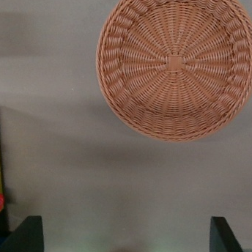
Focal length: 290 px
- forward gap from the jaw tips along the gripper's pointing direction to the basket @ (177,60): 16.2 inches
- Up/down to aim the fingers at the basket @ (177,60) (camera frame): up
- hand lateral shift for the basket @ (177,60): right by 2.7 inches
